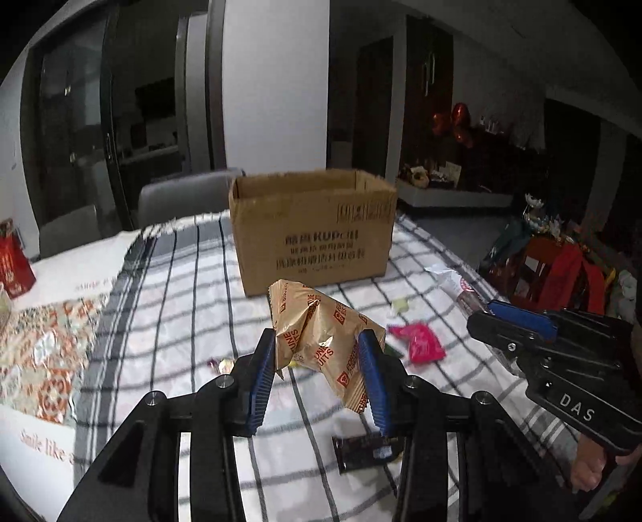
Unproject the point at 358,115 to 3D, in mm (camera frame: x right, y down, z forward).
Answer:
(562, -2201, 2904)

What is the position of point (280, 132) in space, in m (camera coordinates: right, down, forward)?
(-0.213, -0.789, 1.215)

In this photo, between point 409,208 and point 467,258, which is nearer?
point 467,258

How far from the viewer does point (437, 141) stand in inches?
86.70

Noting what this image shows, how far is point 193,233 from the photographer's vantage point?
1.793 feet

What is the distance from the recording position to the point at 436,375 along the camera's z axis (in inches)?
10.08

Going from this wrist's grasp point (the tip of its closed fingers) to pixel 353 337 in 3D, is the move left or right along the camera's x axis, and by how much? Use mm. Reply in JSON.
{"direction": "right", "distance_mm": 19}

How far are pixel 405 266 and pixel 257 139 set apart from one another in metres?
1.17

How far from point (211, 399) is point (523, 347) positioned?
0.14 m

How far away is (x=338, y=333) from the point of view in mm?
122

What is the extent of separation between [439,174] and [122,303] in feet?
9.13

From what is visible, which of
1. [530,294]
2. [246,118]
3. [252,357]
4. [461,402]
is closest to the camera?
[461,402]

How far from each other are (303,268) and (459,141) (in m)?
2.58

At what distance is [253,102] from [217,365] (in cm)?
132.3

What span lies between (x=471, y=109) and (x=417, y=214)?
63.49 inches

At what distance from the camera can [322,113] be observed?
3.979 ft

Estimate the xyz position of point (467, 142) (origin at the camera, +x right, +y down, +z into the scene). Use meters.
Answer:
(1.556, -1.359, 1.967)

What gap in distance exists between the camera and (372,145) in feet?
9.19

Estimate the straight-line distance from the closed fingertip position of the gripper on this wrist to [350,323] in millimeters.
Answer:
21

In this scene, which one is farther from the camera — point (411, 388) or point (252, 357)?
point (252, 357)

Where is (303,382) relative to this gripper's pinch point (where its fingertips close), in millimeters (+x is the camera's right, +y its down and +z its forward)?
(-16, 87, 125)

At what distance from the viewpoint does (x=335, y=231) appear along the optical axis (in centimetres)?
33.1

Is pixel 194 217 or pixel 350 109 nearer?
pixel 194 217

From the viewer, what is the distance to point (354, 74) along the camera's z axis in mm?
2630

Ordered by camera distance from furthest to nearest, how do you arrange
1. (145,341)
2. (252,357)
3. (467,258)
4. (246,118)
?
1. (467,258)
2. (246,118)
3. (145,341)
4. (252,357)

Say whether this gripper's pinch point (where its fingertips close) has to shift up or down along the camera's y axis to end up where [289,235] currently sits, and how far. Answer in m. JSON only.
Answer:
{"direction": "up", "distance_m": 0.084}

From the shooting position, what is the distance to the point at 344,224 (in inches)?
12.97
